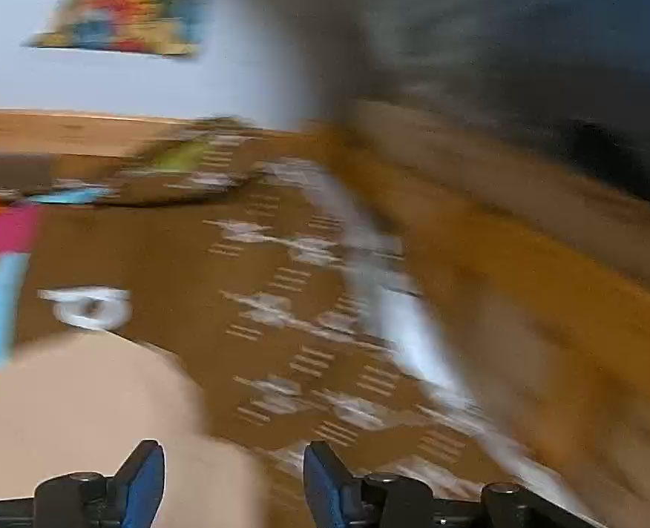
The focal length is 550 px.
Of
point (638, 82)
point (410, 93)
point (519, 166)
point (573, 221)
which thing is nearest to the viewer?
point (638, 82)

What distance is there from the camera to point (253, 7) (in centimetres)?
71.7

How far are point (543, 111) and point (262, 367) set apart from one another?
10.86 inches

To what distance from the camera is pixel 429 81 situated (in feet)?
1.500

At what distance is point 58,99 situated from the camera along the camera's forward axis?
0.674 metres

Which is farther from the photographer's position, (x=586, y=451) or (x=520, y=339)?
(x=520, y=339)

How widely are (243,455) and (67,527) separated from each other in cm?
24.8

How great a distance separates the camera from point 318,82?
2.560 ft

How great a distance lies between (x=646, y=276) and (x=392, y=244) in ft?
0.959

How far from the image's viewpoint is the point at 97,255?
1.736 ft

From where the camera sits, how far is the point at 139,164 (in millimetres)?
632

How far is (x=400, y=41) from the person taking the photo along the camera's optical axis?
472mm

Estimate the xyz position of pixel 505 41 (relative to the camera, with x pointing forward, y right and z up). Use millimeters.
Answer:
(354, 130, 156)

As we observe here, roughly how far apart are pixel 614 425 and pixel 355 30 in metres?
0.643

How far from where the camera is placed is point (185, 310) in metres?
0.470

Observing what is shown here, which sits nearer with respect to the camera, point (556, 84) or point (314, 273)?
point (556, 84)

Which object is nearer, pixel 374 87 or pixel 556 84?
pixel 556 84

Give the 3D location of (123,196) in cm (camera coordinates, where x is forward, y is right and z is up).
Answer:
(58.6, -22.0, 7.8)

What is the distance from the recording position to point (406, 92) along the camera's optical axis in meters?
0.527

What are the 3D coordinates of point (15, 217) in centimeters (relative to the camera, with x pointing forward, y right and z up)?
(58.3, -36.0, 6.2)

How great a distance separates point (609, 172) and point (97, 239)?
1.576ft

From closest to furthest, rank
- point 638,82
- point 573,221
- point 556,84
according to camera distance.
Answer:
point 638,82, point 556,84, point 573,221

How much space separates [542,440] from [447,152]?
1.002 ft
